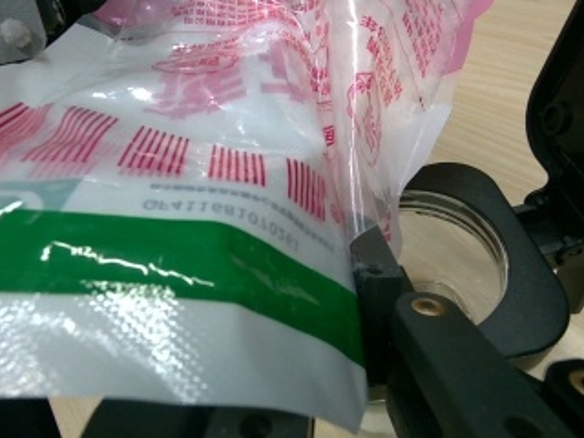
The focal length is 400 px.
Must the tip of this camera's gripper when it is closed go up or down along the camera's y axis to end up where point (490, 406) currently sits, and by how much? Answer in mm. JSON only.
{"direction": "down", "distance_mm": 18}

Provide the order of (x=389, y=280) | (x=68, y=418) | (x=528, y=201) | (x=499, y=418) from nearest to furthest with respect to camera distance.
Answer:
1. (x=499, y=418)
2. (x=389, y=280)
3. (x=528, y=201)
4. (x=68, y=418)

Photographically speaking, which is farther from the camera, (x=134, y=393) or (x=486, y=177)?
(x=486, y=177)

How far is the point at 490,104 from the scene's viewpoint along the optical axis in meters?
0.281

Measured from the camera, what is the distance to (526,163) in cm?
24.1

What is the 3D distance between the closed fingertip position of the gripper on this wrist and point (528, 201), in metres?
0.068

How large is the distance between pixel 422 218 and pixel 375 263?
75 millimetres

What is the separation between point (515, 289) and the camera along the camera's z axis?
10.9 cm

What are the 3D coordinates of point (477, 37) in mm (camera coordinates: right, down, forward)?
(161, -158, 339)

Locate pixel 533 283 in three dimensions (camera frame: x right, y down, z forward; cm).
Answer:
(6.7, 1.8, 10.9)

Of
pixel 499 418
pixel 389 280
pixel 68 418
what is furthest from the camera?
pixel 68 418

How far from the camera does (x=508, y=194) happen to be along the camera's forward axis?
0.751 ft

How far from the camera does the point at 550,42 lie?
12.29 inches

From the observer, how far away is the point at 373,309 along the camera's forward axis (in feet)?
0.256

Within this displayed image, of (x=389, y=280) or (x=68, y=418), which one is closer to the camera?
(x=389, y=280)

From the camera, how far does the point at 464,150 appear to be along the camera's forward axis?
0.848ft

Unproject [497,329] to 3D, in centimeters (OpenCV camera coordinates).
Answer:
(5.4, 2.9, 10.3)

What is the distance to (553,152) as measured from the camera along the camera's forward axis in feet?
0.400

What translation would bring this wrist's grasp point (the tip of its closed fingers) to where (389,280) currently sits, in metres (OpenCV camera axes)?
(0.009, 0.006, -0.033)

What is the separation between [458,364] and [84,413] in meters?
0.210

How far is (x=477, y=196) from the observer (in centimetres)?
13.2

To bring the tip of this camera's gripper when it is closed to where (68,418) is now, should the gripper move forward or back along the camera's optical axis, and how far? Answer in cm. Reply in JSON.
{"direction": "forward", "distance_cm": 8.9}

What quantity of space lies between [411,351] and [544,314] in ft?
0.200

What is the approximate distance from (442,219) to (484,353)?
9.1 cm

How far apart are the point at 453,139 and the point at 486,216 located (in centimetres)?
15.7

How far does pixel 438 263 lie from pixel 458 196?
3.18 inches
